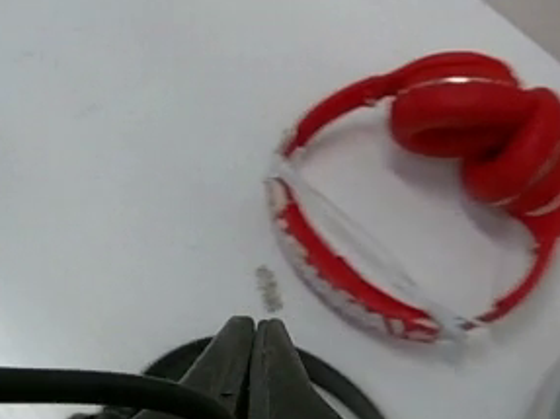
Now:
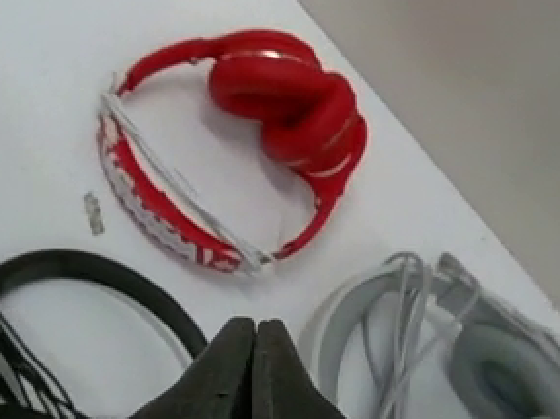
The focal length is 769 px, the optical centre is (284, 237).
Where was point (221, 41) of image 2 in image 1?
[398, 75]
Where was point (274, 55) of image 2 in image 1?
[459, 80]
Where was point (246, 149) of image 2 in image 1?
[447, 194]
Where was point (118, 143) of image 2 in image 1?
[287, 208]
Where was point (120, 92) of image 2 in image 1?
[289, 151]
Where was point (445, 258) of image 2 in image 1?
out of view
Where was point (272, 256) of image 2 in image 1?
[477, 319]
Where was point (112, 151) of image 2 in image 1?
[280, 217]
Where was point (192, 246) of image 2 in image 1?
[378, 317]
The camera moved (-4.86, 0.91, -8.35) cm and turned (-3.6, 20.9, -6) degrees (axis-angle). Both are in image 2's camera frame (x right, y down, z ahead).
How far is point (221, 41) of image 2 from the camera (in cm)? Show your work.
In image 1: (398, 75)
Lens distortion: small
With the camera's turn undone = (398, 75) rotated by (3.6, -20.9, 6) degrees = (134, 20)
Parallax in x = 134 − 221 = -87 px
Pixels from centre = 134 − 284 = -150 px
Depth = (focal length × move right − pixels from centre × move ahead) / parallax = (769 × (-4.86) − (-150) × (-8.35)) / (-87) = (-3737.34 − 1252.5) / (-87) = -4989.84 / (-87) = 57.4 cm
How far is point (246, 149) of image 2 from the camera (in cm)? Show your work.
In image 1: (447, 194)
Lens distortion: small
With the camera's turn undone = (447, 194) rotated by (3.6, -20.9, 6) degrees = (170, 148)
Parallax in x = 170 − 246 = -76 px
Pixels from centre = 170 − 284 = -114 px
Depth = (focal length × move right − pixels from centre × move ahead) / parallax = (769 × (-4.86) − (-114) × (-8.35)) / (-76) = (-3737.34 − 951.9) / (-76) = -4689.24 / (-76) = 61.7 cm
